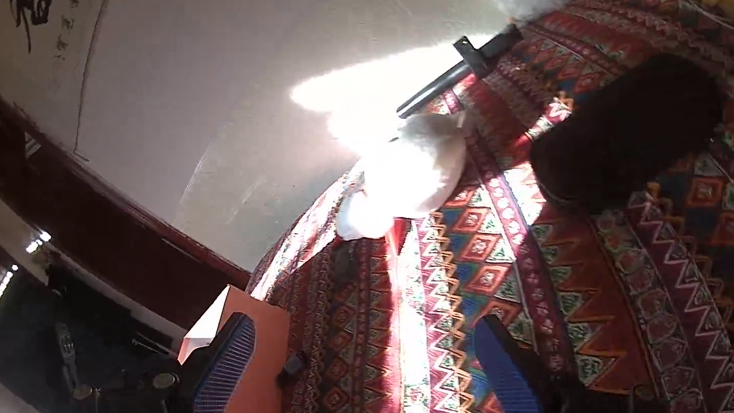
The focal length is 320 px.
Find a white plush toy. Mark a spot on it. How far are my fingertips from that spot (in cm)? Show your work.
Where the fingertips would meet: pixel (362, 314), depth ≈ 12.9 cm
White plush toy: pixel (411, 173), depth ≈ 29.5 cm
Ahead = object depth - fingertip depth = 29.5 - 12.9 = 16.6 cm
Right of the fingertips ≈ 4.7 cm
Down from the fingertips ≈ -8.8 cm
Straight-line distance = sqrt(ahead^2 + right^2 + down^2) = sqrt(16.6^2 + 4.7^2 + (-8.8)^2) = 19.4 cm
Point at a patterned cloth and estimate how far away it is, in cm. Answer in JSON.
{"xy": [616, 289], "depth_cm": 16.0}
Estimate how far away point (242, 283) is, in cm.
115.6
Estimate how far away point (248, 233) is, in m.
0.96
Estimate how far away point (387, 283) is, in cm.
36.7
